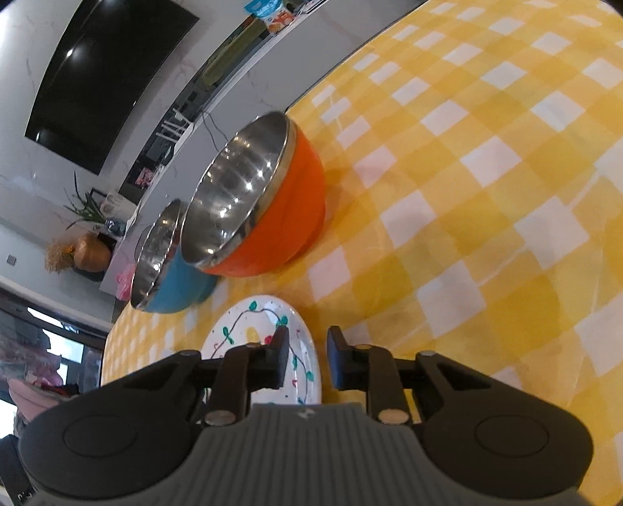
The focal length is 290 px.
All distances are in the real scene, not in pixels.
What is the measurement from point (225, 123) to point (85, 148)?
91.4 centimetres

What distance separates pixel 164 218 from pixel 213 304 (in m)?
0.12

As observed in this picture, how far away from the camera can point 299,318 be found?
17.0 cm

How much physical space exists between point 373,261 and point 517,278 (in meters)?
0.09

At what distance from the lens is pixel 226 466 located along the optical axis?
0.134 ft

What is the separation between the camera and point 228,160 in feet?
0.78

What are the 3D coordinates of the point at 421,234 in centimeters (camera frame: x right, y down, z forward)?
(6.4, -1.1, 16.4)

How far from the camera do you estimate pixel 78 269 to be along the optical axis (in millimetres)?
1865

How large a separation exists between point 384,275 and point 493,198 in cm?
7.8

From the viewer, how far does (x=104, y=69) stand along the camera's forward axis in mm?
1016

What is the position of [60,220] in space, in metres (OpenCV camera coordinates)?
(-1.906, -0.263, 1.646)

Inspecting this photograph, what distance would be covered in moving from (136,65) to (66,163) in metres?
0.84

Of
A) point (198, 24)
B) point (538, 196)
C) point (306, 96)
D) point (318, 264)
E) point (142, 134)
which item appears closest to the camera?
point (538, 196)

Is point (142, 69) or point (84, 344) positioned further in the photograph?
point (84, 344)

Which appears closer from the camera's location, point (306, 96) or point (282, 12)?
point (306, 96)

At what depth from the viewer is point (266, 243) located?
18.6cm

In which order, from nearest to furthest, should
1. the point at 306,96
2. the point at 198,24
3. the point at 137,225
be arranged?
the point at 306,96 < the point at 198,24 < the point at 137,225

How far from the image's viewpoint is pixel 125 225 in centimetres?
174.8

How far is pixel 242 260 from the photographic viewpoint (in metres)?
0.19

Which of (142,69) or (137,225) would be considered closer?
(142,69)

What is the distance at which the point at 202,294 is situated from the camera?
12.23 inches

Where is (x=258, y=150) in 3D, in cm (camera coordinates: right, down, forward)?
(-4.2, -8.2, 22.5)

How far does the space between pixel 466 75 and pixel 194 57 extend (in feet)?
5.06
